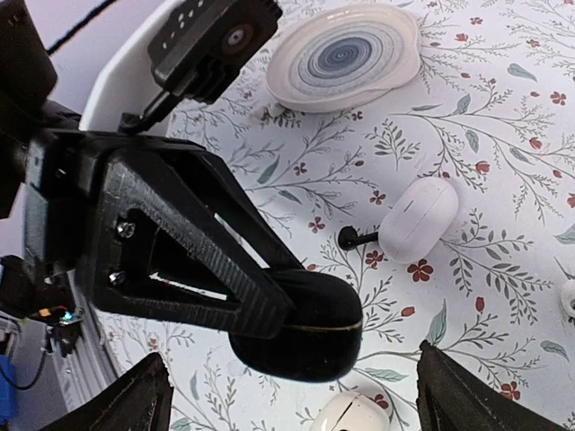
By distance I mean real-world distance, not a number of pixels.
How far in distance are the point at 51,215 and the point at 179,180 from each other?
1.97 inches

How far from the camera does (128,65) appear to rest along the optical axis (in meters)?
0.101

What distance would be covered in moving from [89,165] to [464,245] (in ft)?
0.705

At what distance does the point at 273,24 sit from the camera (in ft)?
0.366

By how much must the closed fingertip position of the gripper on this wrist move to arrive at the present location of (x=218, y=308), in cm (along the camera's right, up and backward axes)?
(-2.5, 2.0, -0.5)

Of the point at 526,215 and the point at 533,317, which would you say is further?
the point at 526,215

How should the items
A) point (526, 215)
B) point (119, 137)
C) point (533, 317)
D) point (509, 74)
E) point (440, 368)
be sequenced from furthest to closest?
point (509, 74) → point (526, 215) → point (533, 317) → point (119, 137) → point (440, 368)

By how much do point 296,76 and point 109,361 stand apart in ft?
1.374

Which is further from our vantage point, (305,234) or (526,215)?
(305,234)

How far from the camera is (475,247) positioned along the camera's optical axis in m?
0.181

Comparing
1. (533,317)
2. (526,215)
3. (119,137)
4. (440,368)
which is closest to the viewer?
(440,368)

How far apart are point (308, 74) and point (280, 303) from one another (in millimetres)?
299

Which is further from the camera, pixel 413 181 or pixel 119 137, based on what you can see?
pixel 413 181

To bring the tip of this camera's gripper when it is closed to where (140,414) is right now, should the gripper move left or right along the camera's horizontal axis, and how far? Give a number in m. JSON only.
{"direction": "left", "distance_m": 0.048}

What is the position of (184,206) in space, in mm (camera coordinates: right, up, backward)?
(-34, 2, -97)

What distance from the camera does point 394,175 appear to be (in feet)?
0.771

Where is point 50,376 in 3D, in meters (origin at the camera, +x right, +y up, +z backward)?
(-0.415, -0.284, -0.368)

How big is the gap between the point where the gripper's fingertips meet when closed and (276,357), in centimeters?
1.2

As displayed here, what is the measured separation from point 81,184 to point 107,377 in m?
0.341

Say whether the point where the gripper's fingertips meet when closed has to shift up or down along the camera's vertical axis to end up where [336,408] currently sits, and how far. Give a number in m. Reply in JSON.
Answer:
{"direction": "down", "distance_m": 0.068}

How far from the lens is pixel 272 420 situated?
0.642ft

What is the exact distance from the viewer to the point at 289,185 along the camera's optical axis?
283 mm

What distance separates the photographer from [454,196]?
186 millimetres

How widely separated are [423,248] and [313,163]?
135mm

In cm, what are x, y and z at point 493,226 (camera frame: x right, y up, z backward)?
(14.2, -0.9, -18.0)

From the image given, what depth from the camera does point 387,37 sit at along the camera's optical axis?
0.294 m

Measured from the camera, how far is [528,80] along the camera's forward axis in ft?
0.660
